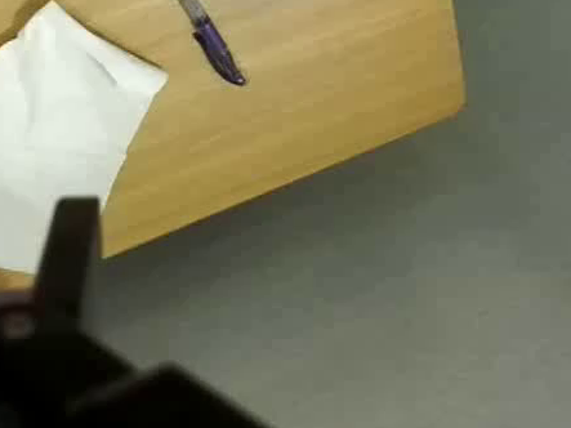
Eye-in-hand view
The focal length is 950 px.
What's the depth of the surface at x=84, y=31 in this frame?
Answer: 53.8 centimeters
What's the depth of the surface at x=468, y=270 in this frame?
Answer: 66.4 centimeters
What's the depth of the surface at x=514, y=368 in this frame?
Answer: 60.5 centimeters
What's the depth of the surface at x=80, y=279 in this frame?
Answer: 12.7 centimeters
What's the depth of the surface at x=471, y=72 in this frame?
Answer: 81.8 centimeters
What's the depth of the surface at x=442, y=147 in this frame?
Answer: 75.3 centimeters
